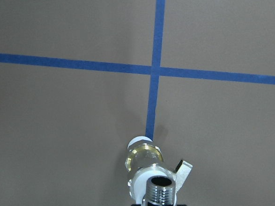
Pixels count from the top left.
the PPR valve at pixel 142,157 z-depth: 9 in.
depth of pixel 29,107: 10 in.
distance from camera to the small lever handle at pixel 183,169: 8 in.
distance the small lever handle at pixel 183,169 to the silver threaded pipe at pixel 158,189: 3 in.
